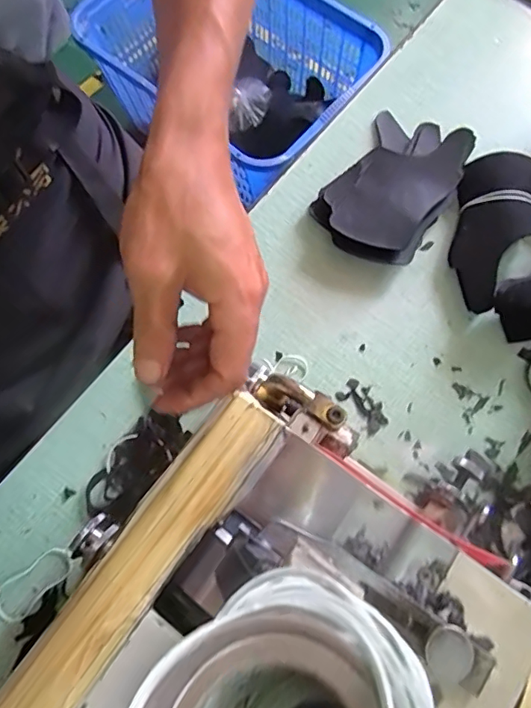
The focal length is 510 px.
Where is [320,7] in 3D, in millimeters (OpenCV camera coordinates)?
(123, -765, 1102)

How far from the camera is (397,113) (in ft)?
1.643

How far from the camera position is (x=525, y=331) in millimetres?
437

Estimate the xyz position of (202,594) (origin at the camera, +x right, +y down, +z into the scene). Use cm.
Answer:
(-3.2, 12.5, 27.4)

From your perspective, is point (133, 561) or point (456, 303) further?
point (456, 303)

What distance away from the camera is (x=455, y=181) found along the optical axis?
1.509ft

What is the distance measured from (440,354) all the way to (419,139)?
0.693ft

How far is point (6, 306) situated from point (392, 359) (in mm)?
314

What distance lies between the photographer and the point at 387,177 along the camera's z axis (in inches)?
18.27

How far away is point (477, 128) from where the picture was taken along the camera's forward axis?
1.602 feet

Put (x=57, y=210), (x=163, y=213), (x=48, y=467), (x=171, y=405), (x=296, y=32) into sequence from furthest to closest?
1. (x=296, y=32)
2. (x=48, y=467)
3. (x=57, y=210)
4. (x=171, y=405)
5. (x=163, y=213)

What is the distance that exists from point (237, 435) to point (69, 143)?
0.264 m

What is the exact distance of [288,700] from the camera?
106 mm

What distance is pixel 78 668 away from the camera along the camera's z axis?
10.53 inches

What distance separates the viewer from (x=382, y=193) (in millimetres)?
461

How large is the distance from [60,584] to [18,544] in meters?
0.047

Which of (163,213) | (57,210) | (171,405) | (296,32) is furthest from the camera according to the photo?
(296,32)

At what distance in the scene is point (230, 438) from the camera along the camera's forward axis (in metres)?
0.300

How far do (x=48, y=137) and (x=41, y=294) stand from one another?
116 millimetres

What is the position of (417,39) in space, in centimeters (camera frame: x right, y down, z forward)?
(16.2, -33.4, 52.5)

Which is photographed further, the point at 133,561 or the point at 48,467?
the point at 48,467

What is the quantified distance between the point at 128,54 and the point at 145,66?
0.044 m

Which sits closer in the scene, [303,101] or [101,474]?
[101,474]
